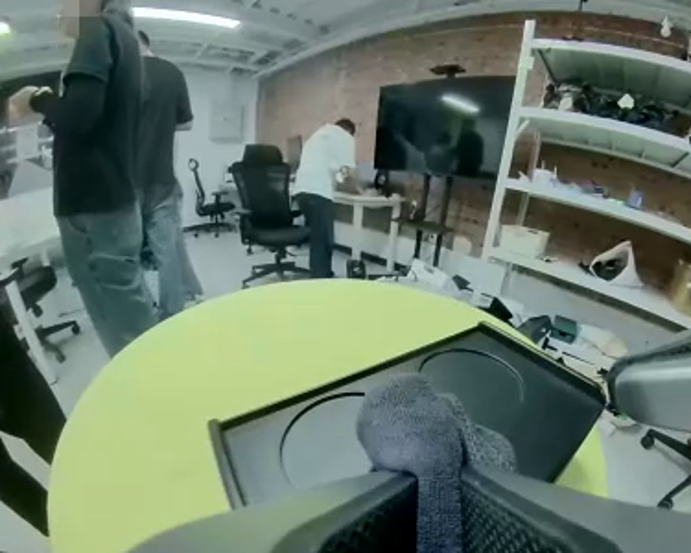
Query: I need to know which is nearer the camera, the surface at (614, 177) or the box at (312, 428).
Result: The box at (312, 428).
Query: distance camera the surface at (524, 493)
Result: Around 5.6 centimetres.
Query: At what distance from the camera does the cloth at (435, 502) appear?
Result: Around 7.2 centimetres.
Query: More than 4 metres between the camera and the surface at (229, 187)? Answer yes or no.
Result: Yes.
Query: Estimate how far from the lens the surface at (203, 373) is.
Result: Around 34.4 centimetres.
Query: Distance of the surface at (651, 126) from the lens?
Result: Around 85.3 centimetres.
